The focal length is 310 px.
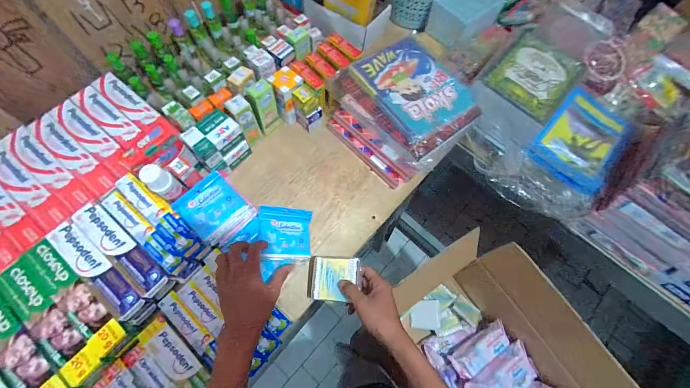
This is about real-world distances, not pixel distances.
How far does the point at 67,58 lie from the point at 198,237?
0.47 meters

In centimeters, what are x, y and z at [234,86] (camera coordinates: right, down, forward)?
(-22.0, -21.4, 61.8)

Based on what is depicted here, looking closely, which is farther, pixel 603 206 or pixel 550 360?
pixel 550 360

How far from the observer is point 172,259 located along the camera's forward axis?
52.2cm

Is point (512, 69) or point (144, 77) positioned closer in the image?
point (512, 69)

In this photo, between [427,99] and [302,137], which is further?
[302,137]

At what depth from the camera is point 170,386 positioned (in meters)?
0.48

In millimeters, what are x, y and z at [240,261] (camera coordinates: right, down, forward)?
(-159, 102, 473)

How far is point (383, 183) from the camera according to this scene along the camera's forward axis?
660 millimetres

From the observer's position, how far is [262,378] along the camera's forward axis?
1.16 meters

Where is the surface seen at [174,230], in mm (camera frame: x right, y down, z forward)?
(-288, 61, 524)

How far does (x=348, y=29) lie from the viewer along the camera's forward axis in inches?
30.22

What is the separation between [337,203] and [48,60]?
0.62 m

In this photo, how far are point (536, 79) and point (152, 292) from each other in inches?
31.10

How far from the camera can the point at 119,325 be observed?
46.8cm

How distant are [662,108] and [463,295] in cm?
61.1

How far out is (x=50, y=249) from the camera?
0.51 meters

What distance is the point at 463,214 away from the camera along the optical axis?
1.29m

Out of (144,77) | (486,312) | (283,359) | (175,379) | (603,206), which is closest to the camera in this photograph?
(175,379)

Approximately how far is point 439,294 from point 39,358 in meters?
0.81

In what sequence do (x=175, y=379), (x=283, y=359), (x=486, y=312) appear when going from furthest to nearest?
1. (x=283, y=359)
2. (x=486, y=312)
3. (x=175, y=379)

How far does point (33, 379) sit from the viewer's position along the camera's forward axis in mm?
432

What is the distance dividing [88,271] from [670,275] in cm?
101.0
